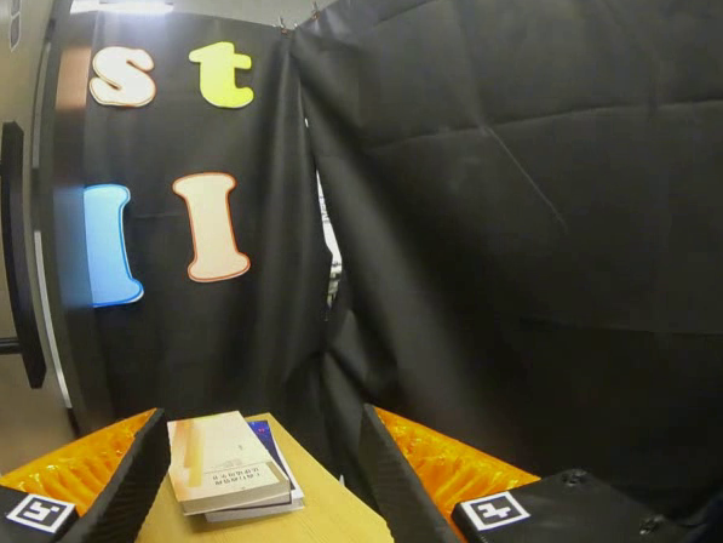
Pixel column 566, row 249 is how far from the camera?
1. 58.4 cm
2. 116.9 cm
1. 58.4 cm
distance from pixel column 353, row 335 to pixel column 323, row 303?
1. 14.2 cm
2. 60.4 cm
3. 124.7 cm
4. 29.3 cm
1. 14.2 cm
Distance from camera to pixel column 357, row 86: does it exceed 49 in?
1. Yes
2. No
2. No
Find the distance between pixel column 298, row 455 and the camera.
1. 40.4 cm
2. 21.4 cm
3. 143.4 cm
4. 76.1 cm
4. 76.1 cm
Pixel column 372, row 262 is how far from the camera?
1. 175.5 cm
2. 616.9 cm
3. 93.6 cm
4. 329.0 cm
3. 93.6 cm
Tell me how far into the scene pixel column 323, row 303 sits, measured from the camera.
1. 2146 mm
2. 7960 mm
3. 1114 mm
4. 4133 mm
3. 1114 mm
